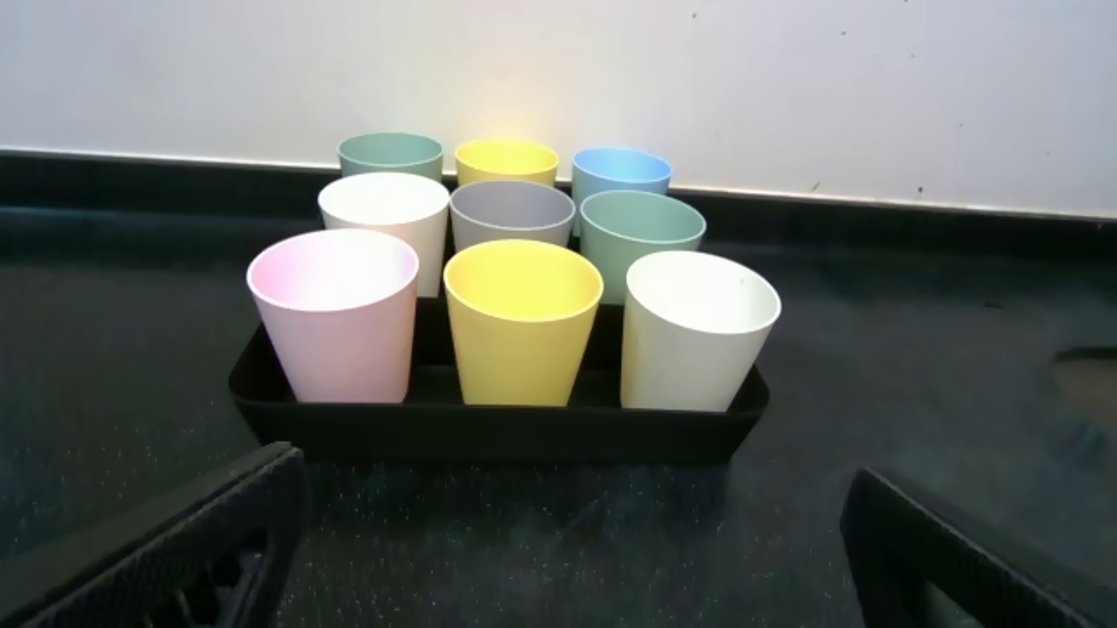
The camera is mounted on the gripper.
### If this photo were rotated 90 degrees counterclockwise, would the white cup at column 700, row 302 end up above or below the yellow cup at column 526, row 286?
above

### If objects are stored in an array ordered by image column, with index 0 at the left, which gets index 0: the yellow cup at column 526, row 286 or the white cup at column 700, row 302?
the yellow cup

